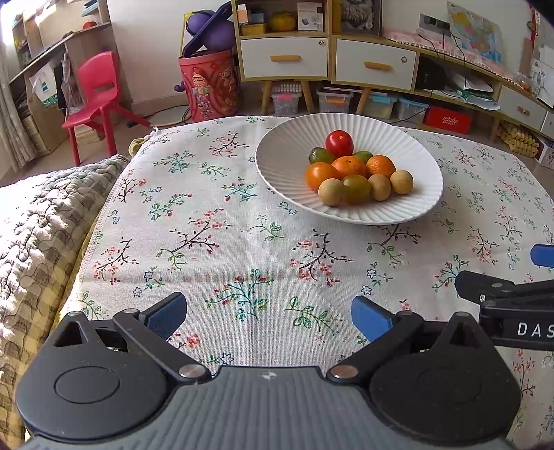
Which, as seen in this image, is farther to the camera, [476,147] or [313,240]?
[476,147]

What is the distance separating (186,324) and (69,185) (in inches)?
10.02

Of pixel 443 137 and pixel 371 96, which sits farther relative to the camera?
pixel 371 96

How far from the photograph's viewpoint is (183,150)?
0.334 meters

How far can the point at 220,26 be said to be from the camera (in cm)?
80.0

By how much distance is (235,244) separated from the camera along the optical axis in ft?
0.780

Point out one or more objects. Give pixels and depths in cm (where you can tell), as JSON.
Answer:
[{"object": "red tomato", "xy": [339, 142], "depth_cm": 27.6}, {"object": "white ribbed plate", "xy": [287, 155], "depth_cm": 28.9}, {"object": "quilted checked blanket", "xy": [34, 221]}, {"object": "red printed bucket", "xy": [209, 86], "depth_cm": 99.4}, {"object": "red chair", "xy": [98, 93], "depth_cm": 96.1}]

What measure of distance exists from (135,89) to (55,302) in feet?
5.028

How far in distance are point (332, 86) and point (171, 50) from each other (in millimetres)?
885

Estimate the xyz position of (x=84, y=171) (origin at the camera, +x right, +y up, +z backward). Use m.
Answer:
(-0.265, 0.094, -0.293)

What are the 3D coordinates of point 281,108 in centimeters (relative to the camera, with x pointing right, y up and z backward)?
(5.6, 60.2, -110.9)

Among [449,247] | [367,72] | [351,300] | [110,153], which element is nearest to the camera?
[351,300]

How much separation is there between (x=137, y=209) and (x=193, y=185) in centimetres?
7.4

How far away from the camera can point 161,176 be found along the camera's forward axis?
0.305 metres

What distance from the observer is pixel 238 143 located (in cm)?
34.7

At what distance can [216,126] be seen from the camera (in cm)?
36.3

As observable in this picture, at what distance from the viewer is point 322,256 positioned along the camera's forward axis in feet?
0.734

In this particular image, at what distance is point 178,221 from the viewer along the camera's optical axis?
259mm
